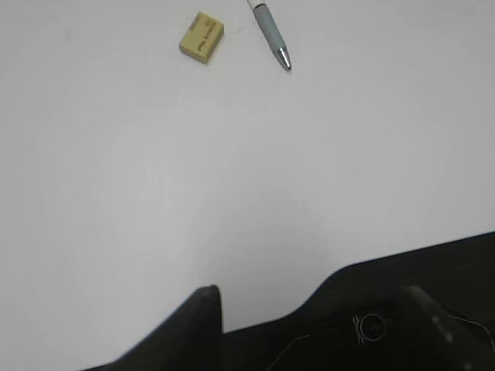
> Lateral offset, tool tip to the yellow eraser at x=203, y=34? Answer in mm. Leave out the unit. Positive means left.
+74
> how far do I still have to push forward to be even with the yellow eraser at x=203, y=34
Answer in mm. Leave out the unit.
261
